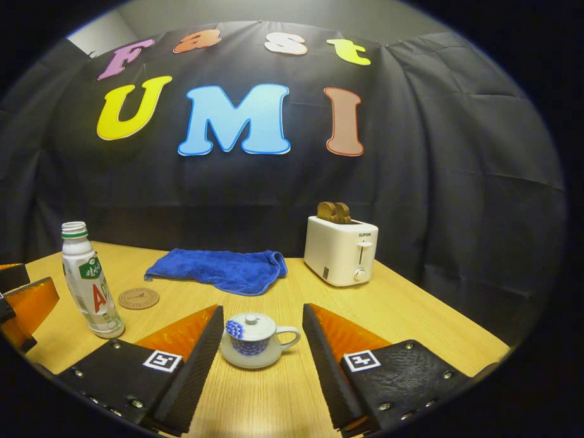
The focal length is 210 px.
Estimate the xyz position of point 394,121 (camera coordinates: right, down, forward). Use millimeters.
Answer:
(464, -467, 693)

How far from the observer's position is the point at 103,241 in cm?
50.6

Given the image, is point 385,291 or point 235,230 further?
point 235,230

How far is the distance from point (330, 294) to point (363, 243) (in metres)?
0.149

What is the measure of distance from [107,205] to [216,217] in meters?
0.435

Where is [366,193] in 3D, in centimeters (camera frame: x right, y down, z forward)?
(29.5, -11.0, 74.3)

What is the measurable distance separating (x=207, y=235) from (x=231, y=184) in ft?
0.665

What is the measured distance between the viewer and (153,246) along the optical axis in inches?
22.58

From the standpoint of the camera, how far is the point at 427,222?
1.961 ft

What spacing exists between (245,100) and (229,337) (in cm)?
73.7

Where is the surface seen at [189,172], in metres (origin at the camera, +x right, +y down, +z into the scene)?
(-0.321, -0.172, 0.563)

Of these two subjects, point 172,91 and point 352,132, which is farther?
point 352,132

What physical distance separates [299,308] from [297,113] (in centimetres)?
67.9

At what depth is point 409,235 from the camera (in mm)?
654

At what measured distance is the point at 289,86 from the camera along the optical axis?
0.608 meters

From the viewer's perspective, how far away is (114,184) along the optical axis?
0.494 metres

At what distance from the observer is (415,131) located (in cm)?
62.4

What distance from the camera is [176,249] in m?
0.546

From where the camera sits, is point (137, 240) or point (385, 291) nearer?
point (385, 291)

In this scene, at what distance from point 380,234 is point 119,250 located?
99.0 cm

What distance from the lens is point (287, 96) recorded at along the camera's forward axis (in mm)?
612
